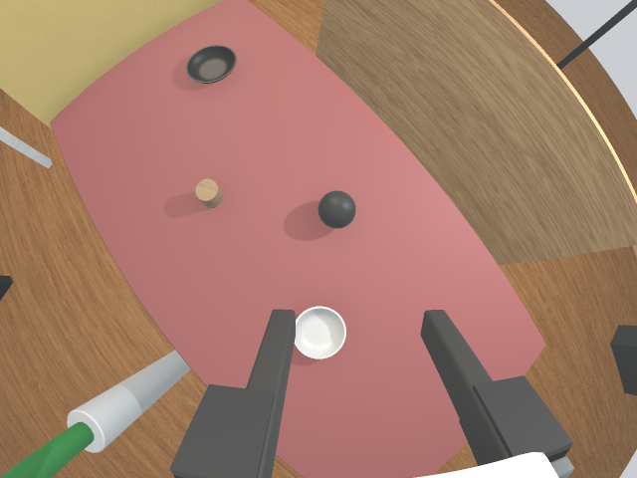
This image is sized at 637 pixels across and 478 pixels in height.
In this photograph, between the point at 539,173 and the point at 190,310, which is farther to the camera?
the point at 539,173

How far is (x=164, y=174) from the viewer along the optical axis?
1.477ft

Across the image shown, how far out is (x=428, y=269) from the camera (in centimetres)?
48.0

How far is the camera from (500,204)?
0.81m

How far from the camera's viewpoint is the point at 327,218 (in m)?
0.43

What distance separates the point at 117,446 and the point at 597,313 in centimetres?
335.3

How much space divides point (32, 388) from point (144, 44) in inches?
77.91

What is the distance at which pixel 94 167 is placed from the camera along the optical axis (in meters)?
0.43

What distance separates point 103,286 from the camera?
1.24 meters

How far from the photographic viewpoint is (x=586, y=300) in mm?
1586

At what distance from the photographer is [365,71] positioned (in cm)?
89.9

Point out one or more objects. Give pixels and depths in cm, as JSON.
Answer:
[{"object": "cylinder", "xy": [209, 193], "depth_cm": 41.2}, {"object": "bowl", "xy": [319, 333], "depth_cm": 44.0}, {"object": "ball", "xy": [336, 209], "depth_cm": 41.8}]

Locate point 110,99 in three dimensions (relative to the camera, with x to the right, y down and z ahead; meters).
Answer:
(-0.414, -0.279, 0.457)

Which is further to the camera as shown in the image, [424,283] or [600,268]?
[600,268]

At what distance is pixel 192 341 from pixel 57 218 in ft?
5.08

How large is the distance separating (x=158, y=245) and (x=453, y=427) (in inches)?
23.84

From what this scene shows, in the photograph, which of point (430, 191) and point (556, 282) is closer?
point (430, 191)

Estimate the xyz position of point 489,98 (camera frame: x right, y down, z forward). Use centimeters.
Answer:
(41.6, -34.3, 59.9)
